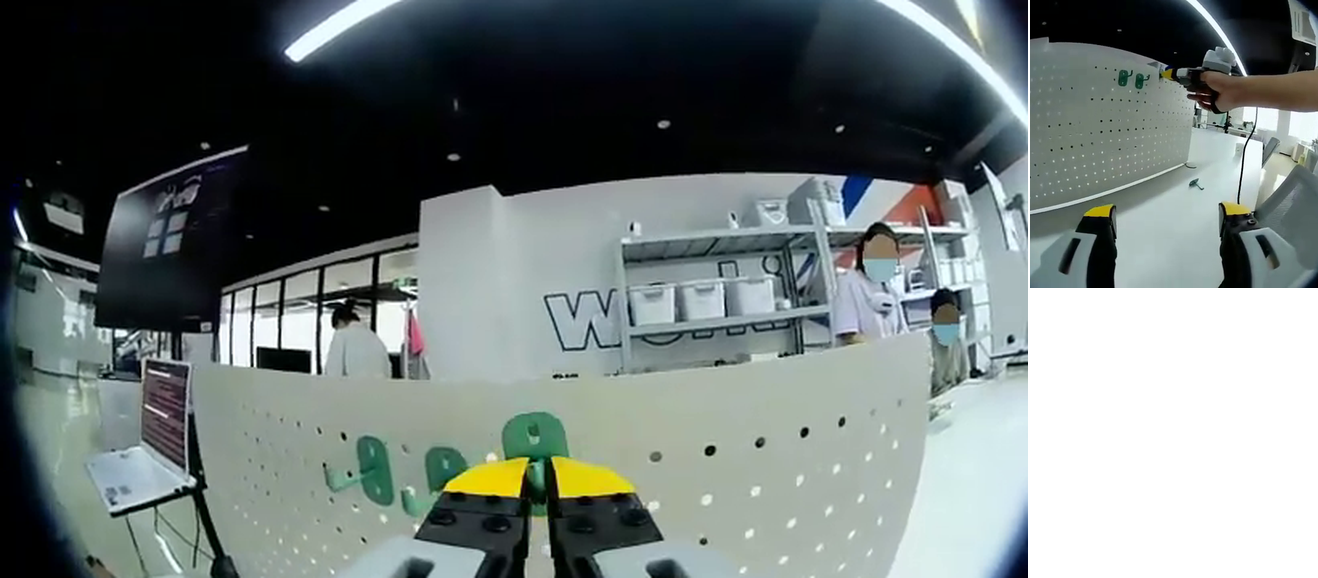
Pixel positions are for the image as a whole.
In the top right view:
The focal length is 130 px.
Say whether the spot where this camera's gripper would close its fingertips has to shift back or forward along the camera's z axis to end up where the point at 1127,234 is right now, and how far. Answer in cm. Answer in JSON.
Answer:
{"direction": "forward", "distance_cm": 7.2}

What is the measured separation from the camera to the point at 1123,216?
9.52 inches

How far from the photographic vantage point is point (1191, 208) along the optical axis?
30.5 cm

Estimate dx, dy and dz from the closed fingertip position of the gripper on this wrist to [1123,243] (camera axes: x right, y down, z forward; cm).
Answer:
(-8.3, 13.5, 4.9)

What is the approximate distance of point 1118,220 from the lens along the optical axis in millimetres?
225

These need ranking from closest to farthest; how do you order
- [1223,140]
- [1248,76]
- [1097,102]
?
[1248,76] → [1097,102] → [1223,140]

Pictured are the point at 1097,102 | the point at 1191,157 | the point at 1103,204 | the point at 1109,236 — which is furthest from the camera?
the point at 1191,157

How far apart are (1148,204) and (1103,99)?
0.934 feet

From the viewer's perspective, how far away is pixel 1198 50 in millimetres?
2784

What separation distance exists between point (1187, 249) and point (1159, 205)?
14.4 cm

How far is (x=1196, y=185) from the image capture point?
418 millimetres

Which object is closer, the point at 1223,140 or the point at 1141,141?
the point at 1141,141

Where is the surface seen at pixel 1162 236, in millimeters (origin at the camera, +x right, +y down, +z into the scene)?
(-20, 187, 208)

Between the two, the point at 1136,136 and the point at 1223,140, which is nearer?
the point at 1136,136

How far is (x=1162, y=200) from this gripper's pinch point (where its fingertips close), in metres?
0.231

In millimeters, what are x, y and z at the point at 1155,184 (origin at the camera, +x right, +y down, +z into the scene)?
(-61, 134, 398)

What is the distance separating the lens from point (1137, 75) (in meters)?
0.299

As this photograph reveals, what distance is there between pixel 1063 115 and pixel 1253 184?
2.146 feet

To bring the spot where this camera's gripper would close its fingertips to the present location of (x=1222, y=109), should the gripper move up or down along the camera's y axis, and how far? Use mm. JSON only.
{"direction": "up", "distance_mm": 128}

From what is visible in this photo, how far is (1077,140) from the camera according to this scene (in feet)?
0.729

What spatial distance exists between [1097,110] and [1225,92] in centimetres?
27.6

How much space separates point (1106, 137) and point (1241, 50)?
12.741ft

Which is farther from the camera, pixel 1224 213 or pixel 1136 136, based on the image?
pixel 1136 136

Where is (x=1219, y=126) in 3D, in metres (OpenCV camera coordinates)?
(0.803, -0.303, 2.140)

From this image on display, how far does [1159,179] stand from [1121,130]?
22.3cm

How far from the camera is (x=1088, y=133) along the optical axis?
24.2 centimetres

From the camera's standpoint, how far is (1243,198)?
34.5 centimetres
